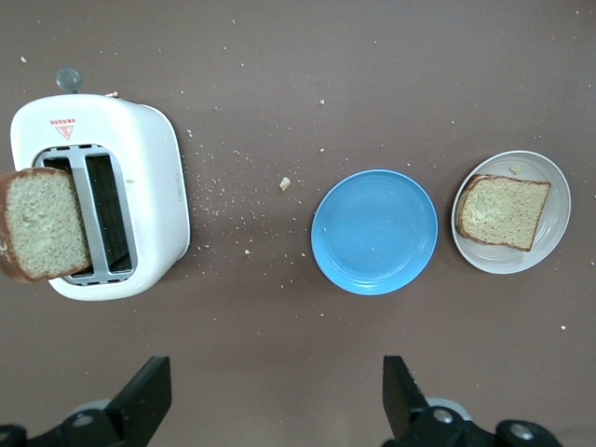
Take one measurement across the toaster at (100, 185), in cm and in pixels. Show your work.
True size ~ 21.5 cm
Edge pixels: (86, 94), (118, 298)
Size in pixels = sqrt((118 - 86)**2 + (298 - 94)**2) = 206 px
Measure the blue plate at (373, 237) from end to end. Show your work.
True size ~ 19.7 cm
Edge pixels: (374, 169), (374, 294)
Size in pixels = 294 - 169 = 125 px
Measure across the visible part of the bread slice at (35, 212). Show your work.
True size ~ 10.3 cm
Edge pixels: (28, 168), (47, 278)
Size in pixels = sqrt((47 - 28)**2 + (278 - 168)**2) = 112 px
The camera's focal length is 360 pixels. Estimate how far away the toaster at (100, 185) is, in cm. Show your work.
Depth = focal length * true size / size in pixels = 360 * 21.5 / 206 = 37.6 cm
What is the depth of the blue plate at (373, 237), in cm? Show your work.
Depth = focal length * true size / size in pixels = 360 * 19.7 / 125 = 56.7 cm
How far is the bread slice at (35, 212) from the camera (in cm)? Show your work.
Depth = focal length * true size / size in pixels = 360 * 10.3 / 112 = 33.1 cm
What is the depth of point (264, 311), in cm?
59.1
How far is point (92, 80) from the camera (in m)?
0.497
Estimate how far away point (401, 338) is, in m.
0.621
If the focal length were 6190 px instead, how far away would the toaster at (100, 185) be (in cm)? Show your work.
Depth = focal length * true size / size in pixels = 6190 * 21.5 / 206 = 646.0 cm
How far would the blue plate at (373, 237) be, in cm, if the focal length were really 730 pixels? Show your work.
Depth = focal length * true size / size in pixels = 730 * 19.7 / 125 = 115.0 cm
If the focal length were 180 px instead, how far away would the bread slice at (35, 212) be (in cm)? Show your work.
Depth = focal length * true size / size in pixels = 180 * 10.3 / 112 = 16.6 cm
